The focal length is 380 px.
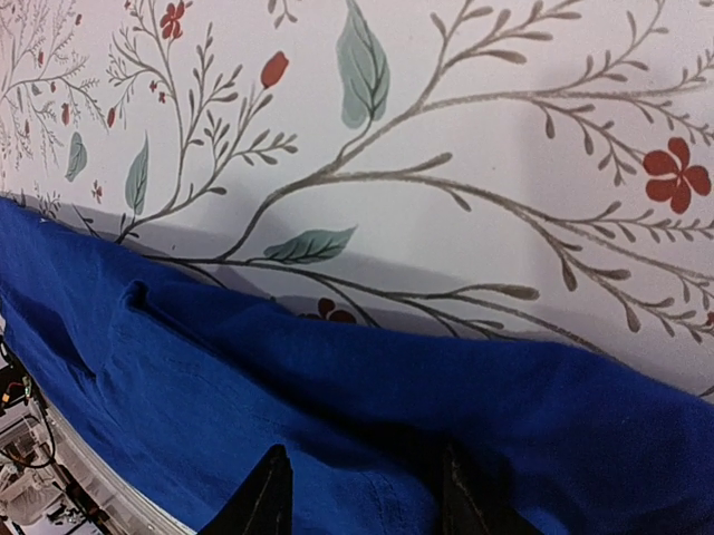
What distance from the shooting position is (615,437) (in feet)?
0.227

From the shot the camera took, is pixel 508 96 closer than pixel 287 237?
Yes

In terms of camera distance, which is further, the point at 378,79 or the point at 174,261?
the point at 174,261

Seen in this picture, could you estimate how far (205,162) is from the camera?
103mm

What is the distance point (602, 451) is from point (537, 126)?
76 millimetres

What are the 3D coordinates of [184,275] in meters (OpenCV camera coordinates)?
(-0.058, 0.003, 0.117)

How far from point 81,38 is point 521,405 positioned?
0.691 feet

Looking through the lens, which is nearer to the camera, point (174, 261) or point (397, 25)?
point (397, 25)

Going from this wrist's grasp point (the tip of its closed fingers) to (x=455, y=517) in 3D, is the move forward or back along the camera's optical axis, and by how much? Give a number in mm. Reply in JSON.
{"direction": "back", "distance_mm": 19}

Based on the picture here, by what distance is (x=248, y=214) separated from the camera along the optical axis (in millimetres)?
102

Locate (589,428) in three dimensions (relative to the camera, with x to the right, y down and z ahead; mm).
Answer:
(54, 38, 72)

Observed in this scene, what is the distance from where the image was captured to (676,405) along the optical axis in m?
0.061

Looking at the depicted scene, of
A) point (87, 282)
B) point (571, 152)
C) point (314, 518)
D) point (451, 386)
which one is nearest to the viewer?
point (571, 152)

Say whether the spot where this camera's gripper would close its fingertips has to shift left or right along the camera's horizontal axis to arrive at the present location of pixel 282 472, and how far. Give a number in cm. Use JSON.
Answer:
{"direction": "left", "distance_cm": 2.0}

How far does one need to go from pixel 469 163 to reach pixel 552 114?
2.0cm

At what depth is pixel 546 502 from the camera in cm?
8.0

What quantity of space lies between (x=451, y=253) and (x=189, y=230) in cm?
8.4

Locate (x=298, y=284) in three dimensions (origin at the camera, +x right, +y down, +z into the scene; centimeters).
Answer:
(-1.6, 0.5, 10.3)

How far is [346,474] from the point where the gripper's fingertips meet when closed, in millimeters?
8

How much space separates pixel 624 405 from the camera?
0.221 feet

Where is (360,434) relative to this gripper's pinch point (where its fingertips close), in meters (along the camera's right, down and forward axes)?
(-0.001, -0.006, 0.004)

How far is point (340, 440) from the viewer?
0.095m

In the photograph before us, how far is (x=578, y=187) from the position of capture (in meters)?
0.064

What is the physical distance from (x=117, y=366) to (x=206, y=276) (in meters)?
0.057

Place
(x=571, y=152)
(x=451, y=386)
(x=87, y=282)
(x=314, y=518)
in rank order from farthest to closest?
(x=87, y=282)
(x=314, y=518)
(x=451, y=386)
(x=571, y=152)

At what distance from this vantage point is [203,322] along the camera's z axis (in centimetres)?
10.7

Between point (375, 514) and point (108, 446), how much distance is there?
0.913 ft
